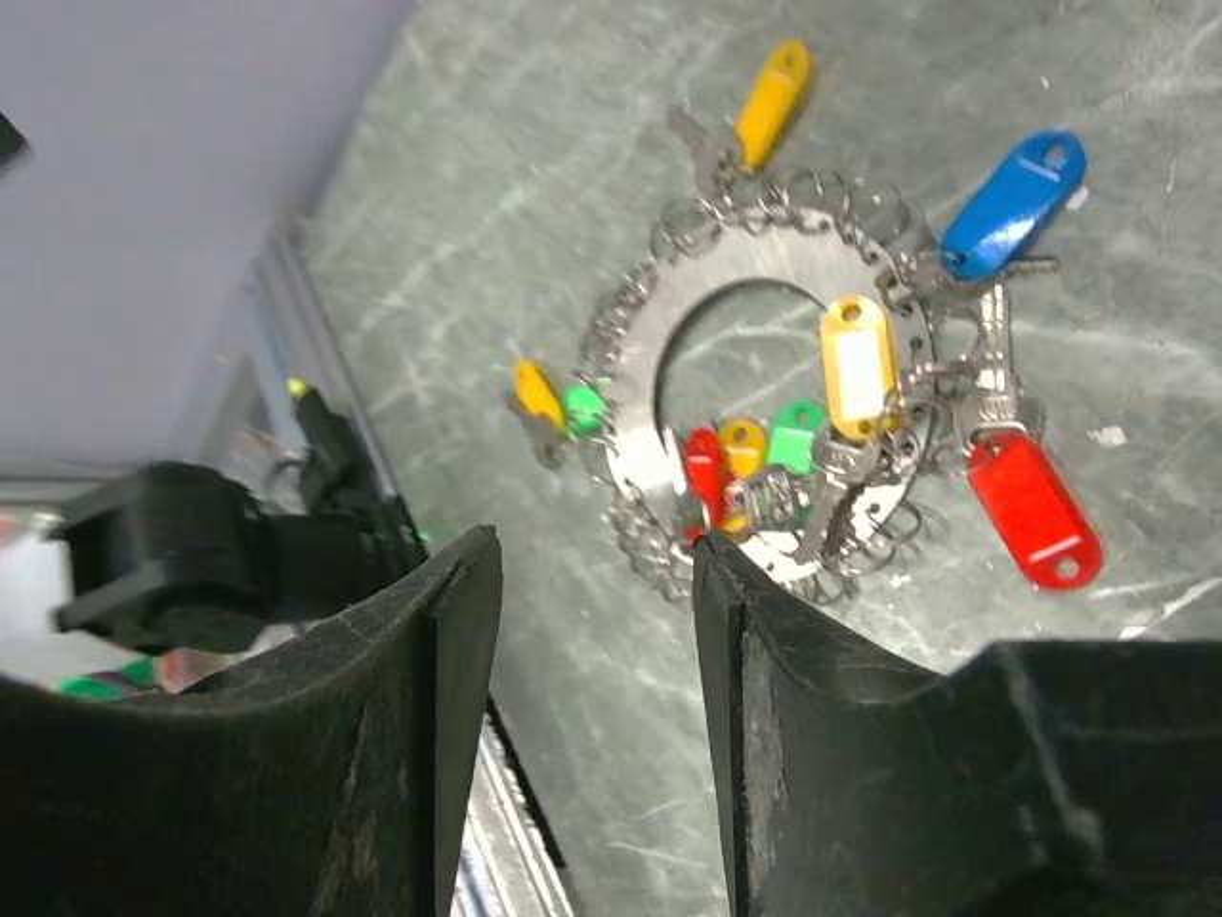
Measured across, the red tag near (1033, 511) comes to 2.1 cm.
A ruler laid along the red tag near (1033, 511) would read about 5.0 cm.
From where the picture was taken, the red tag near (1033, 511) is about 21.5 cm away.
